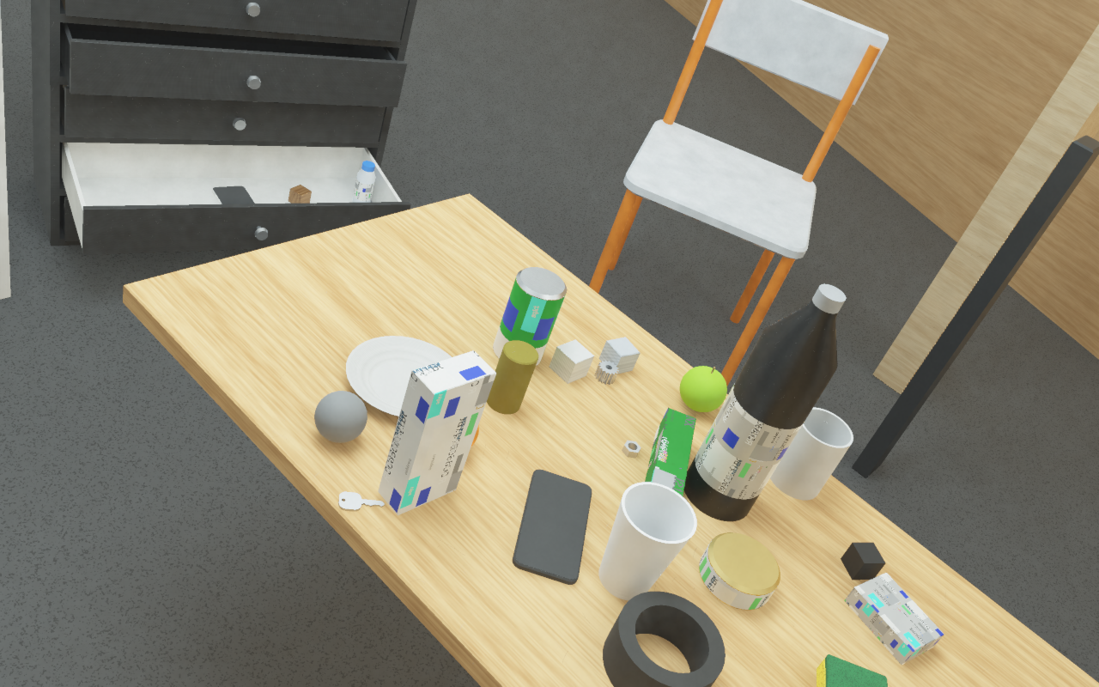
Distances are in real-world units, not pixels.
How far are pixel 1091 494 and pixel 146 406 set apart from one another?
92.11 inches

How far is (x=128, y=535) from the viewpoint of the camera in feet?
5.493

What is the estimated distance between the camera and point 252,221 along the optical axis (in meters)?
2.090

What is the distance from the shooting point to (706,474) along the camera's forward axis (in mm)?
1162

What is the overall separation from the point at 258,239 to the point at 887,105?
270.4cm

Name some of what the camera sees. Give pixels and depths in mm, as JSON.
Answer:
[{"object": "phone", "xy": [553, 527], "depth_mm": 1081}, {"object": "box", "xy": [435, 430], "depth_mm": 982}]

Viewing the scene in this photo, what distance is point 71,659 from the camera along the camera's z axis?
148.2cm

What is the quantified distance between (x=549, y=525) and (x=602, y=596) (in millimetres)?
97

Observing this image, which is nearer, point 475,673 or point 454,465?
point 475,673

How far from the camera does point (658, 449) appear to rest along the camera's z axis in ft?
3.890

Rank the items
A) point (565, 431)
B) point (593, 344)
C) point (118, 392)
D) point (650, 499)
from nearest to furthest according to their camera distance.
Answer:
point (650, 499)
point (565, 431)
point (593, 344)
point (118, 392)

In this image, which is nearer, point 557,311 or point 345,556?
point 557,311

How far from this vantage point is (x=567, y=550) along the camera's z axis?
106.1 cm

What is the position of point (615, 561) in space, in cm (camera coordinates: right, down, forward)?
(6.7, 22.2, 101.8)

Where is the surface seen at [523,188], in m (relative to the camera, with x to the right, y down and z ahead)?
(-0.079, -0.469, 3.013)

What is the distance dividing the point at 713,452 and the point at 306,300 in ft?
1.789

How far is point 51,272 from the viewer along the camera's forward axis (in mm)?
2115

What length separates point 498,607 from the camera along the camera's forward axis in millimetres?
988
